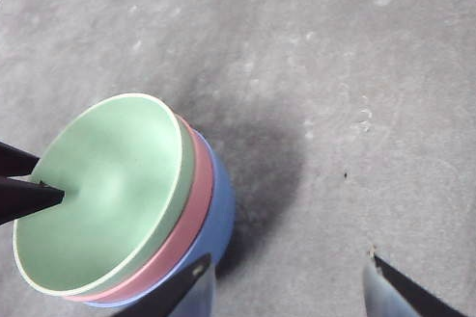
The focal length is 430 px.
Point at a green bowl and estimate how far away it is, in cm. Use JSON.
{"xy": [122, 162], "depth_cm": 35.5}
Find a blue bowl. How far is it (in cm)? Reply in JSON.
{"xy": [211, 240], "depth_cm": 29.4}
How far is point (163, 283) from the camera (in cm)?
10.5
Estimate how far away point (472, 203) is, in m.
0.293
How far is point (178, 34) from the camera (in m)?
0.519
